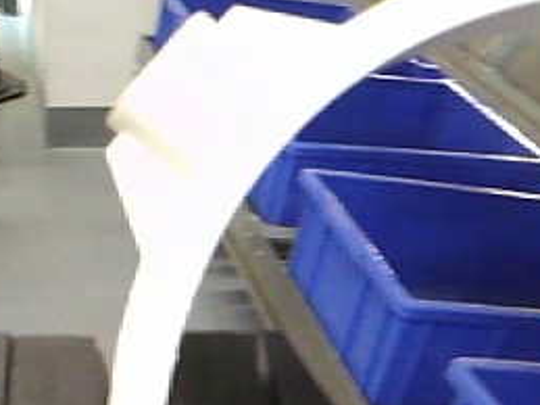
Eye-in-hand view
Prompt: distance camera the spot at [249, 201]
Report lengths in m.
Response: 1.71

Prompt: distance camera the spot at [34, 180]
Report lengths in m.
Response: 2.45

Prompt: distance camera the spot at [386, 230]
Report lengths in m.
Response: 1.57

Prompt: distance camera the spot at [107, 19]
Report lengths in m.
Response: 2.48

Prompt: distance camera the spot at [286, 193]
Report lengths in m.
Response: 1.64

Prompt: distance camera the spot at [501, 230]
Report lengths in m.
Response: 1.63

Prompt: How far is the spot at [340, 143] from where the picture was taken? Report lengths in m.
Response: 2.01

